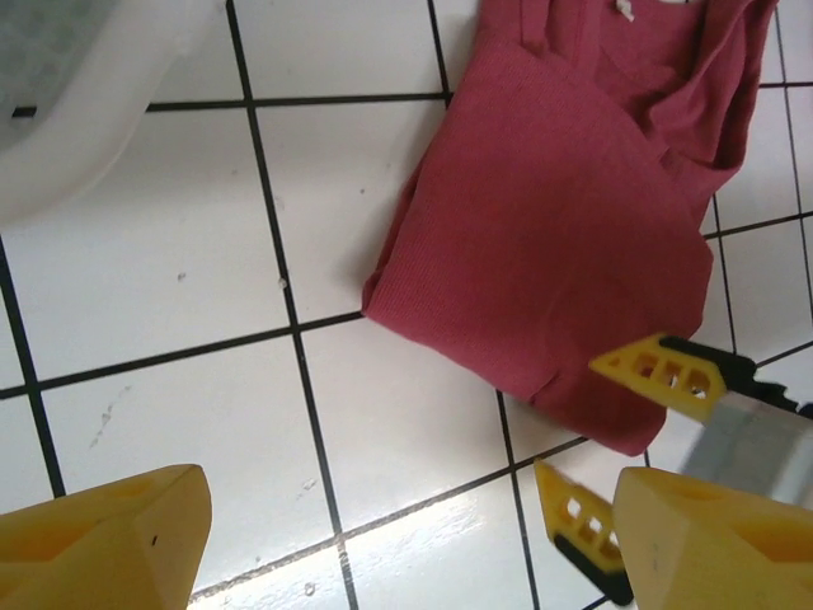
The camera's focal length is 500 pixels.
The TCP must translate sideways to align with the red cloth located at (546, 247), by 73 millimetres right.
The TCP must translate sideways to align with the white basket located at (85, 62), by 125 millimetres left.
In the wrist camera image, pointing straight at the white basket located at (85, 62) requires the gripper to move up.
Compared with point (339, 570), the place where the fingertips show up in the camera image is higher.
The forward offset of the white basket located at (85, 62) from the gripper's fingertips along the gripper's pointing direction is 144 millimetres.
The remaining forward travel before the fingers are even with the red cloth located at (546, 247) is 184 millimetres.
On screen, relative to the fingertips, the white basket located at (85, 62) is higher.
